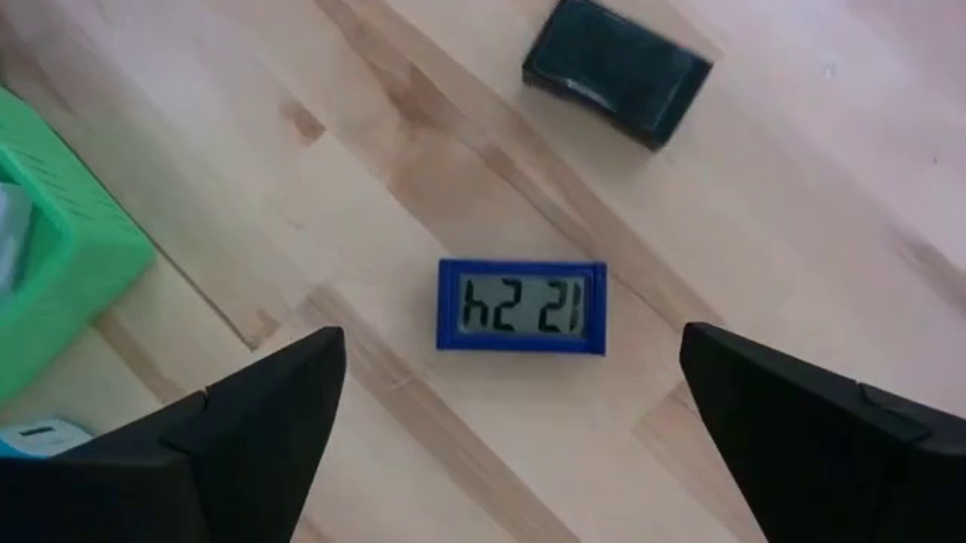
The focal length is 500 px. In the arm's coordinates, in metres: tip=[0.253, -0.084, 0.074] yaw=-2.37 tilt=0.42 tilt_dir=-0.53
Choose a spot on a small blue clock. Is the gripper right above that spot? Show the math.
Small blue clock: at (522, 306)
Where the gripper would land: (533, 327)
Offset right in the picture ≈ -0.004 m
Offset up in the picture ≈ 0.008 m
Picture right, in the arm's axes = (cos(yaw), sin(yaw)) = (cos(-2.37), sin(-2.37)) = (-0.717, -0.697)
Picture up, in the arm's axes = (-sin(yaw), cos(yaw)) = (0.697, -0.717)
Move = offset right × picture right + offset up × picture up = -0.004 × (-0.717, -0.697) + 0.008 × (0.697, -0.717) = (0.008, -0.003) m
Target = tip + move = (0.253, -0.084) + (0.008, -0.003) = (0.261, -0.087) m
Distance to move = √(0.008² + (-0.003)²) = 0.009 m
Lined up (within 0.02 m)? 0.009 < 0.02, so yes
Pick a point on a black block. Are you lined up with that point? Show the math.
Black block: at (618, 68)
Where the gripper would land: (533, 327)
Offset right in the picture ≈ 0.031 m
Offset up in the picture ≈ 0.094 m
Picture right, in the arm's axes = (cos(yaw), sin(yaw)) = (cos(-2.37), sin(-2.37)) = (-0.717, -0.697)
Picture up, in the arm's axes = (-sin(yaw), cos(yaw)) = (0.697, -0.717)
Move = offset right × picture right + offset up × picture up = 0.031 × (-0.717, -0.697) + 0.094 × (0.697, -0.717) = (0.043, -0.089) m
Target = tip + move = (0.253, -0.084) + (0.043, -0.089) = (0.296, -0.173) m
Distance to move = √(0.043² + (-0.089)²) = 0.099 m
Lined up (within 0.02 m)? 0.099 ≥ 0.02, so no
